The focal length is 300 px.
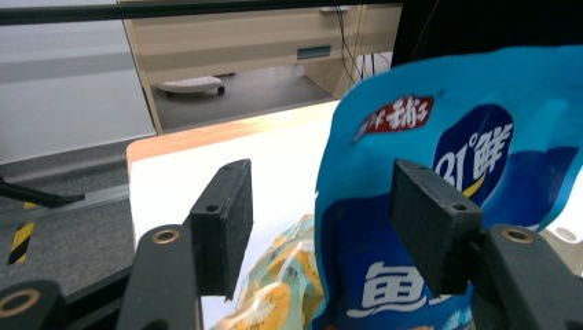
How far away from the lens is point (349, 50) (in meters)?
1.746

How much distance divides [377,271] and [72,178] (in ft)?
5.178

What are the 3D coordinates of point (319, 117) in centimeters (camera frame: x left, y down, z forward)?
(-5.7, -9.9, 62.2)

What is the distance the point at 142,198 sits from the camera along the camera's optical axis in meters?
0.399

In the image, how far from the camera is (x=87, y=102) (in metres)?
1.283

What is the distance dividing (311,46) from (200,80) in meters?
0.780

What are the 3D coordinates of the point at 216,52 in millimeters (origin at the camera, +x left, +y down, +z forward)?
(367, -546, 1447)

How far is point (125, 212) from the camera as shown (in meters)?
1.189

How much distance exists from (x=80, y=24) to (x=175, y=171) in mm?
1070

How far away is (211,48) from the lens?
4.676ft

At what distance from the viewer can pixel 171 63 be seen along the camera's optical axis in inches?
54.52

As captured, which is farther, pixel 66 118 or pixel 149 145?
pixel 66 118

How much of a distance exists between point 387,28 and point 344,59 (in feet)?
1.015

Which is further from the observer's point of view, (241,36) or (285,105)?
(285,105)

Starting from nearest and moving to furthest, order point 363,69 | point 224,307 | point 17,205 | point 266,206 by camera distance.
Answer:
1. point 224,307
2. point 266,206
3. point 17,205
4. point 363,69

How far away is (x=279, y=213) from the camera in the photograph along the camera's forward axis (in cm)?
38.6

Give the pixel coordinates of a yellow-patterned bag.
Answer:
(282, 289)

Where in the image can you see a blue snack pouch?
(481,172)

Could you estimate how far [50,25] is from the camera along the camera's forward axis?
1087 millimetres
